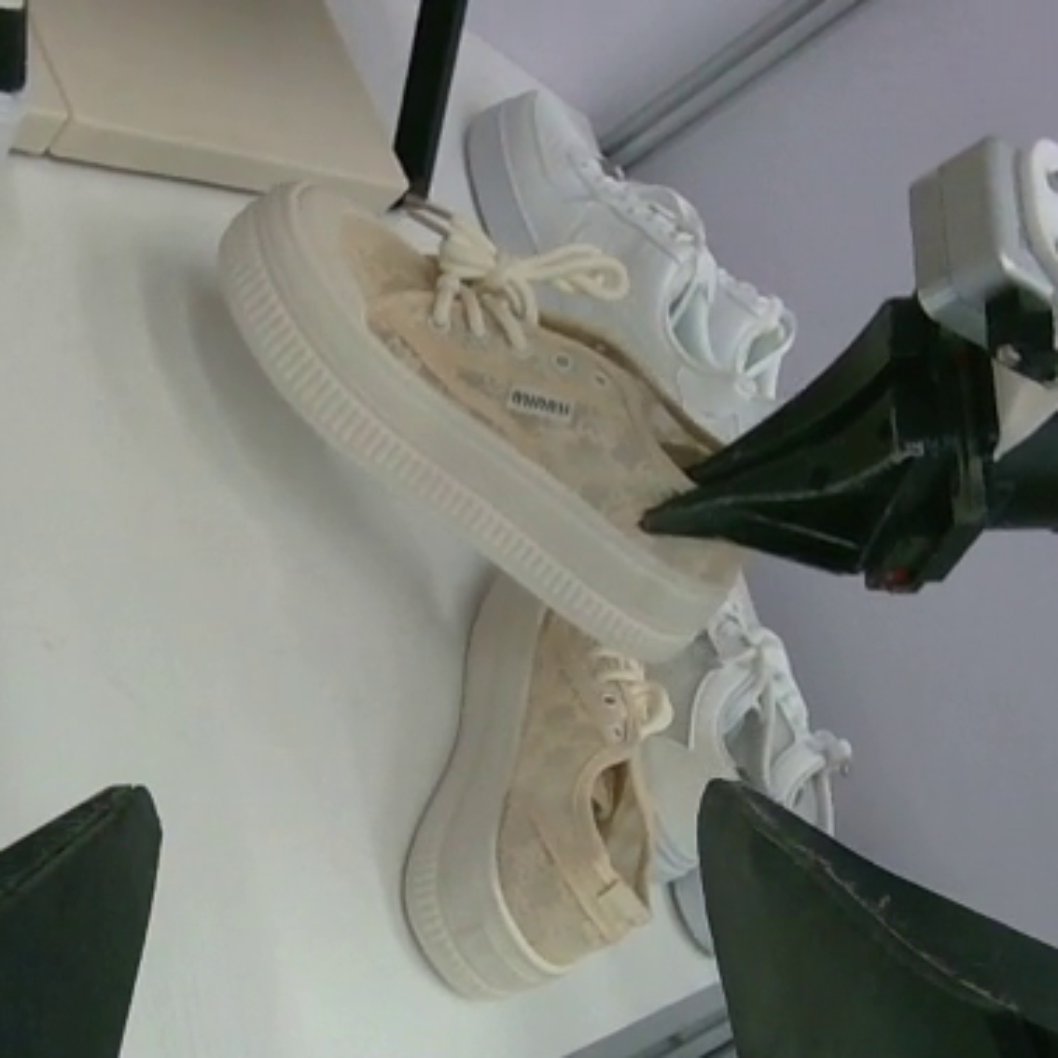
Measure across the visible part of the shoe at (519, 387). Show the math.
Actual size ≈ 18.7 cm
Edges: (263, 197), (663, 494)
Size in the image = √((663 − 263)² + (494 − 197)²) = 498 px
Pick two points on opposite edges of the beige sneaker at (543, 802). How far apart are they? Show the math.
Actual size ≈ 9.4 cm
Edges: (445, 775), (650, 833)
Size in the image = √((650 − 445)² + (833 − 775)²) = 213 px
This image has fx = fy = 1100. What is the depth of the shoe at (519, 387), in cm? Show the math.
Distance from the camera = focal length × actual size / size in the image = 1100 × 18.7 / 498 = 41.3 cm
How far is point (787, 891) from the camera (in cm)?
11.0
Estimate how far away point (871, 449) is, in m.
0.33
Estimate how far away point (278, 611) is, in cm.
45.9
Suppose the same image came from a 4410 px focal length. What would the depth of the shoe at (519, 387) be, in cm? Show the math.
Distance from the camera = focal length × actual size / size in the image = 4410 × 18.7 / 498 = 165.6 cm
